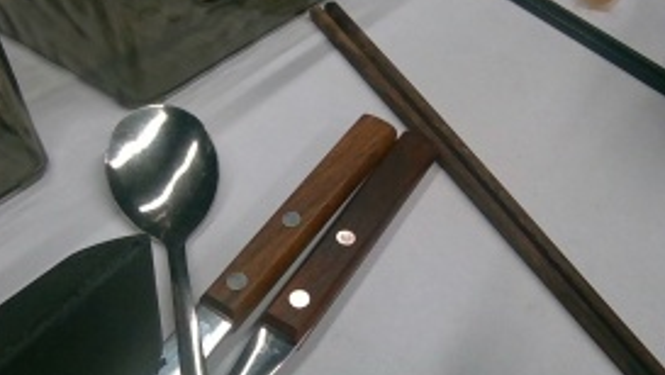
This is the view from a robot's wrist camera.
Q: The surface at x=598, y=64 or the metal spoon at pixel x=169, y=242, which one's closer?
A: metal spoon at pixel x=169, y=242
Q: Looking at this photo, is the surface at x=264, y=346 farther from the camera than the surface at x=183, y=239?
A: no
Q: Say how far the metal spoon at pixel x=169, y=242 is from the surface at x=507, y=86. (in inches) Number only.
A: 6.7
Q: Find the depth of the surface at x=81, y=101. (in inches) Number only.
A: 8.5
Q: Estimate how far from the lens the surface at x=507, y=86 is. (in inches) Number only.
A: 9.8
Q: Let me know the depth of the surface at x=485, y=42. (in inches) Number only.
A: 10.9
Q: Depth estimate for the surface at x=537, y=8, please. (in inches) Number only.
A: 12.0
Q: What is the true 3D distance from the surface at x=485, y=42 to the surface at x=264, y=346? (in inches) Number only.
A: 8.1
